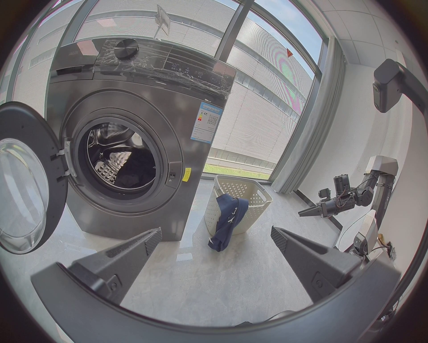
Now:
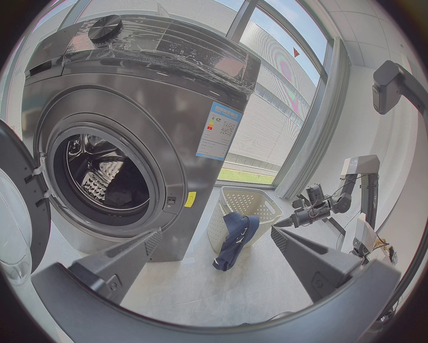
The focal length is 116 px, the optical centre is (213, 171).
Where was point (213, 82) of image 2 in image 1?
[201, 90]
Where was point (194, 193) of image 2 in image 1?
[189, 169]
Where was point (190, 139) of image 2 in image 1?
[186, 127]
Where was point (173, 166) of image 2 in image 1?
[174, 147]
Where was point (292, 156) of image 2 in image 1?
[287, 152]
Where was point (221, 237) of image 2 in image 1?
[216, 219]
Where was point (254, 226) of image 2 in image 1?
[243, 207]
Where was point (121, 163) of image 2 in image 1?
[129, 153]
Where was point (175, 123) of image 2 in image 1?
[176, 116]
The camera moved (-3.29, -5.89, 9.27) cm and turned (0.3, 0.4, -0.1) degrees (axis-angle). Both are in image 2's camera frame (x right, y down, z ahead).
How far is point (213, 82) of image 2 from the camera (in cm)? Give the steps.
Match in image 1: (201, 90)
Lens distortion: too large to triangulate
Depth ≈ 16.5 cm
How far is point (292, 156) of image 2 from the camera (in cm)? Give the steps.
Match in image 1: (287, 152)
Lens distortion: too large to triangulate
Depth ≈ 151.8 cm
